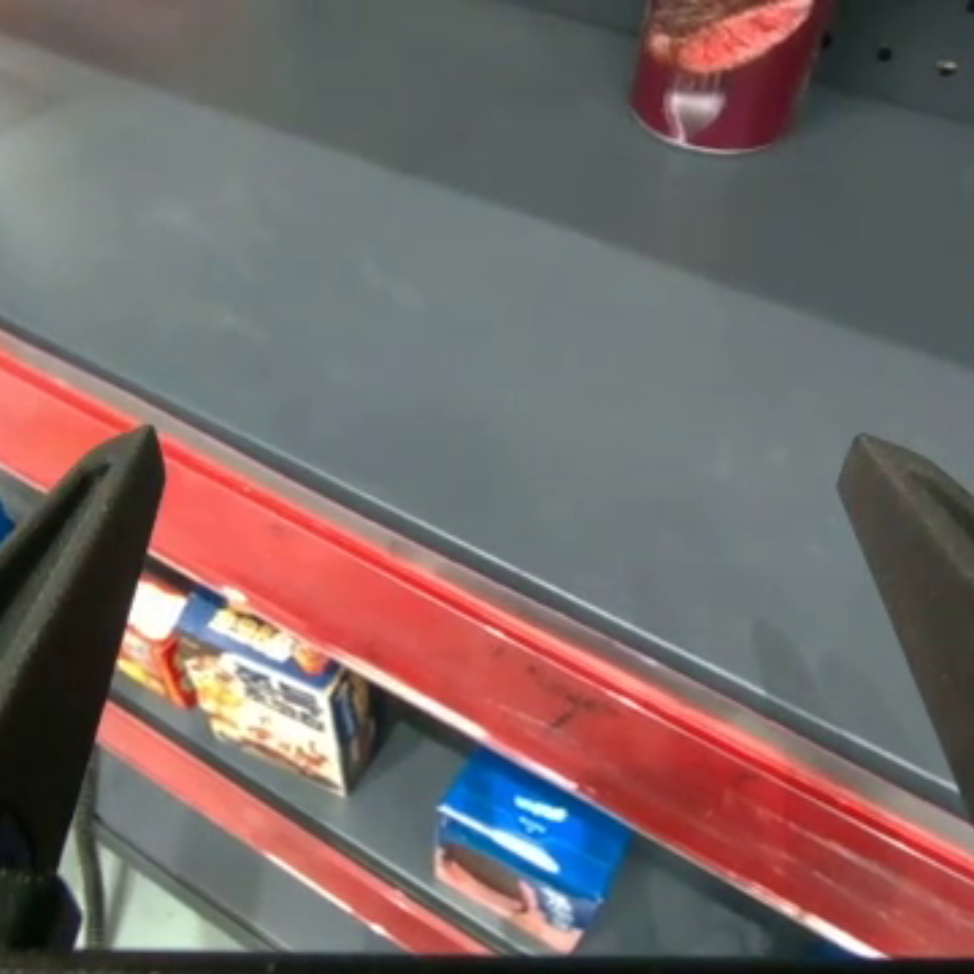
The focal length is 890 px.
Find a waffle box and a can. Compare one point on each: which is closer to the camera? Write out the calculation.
Waffle box: at (282, 702), depth ≈ 56.1 cm
Can: at (729, 50), depth ≈ 34.4 cm
Comparison: 34.4 < 56.1
Closer to the camera: can
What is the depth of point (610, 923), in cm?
55.8
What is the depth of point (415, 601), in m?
0.28
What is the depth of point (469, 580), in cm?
26.0
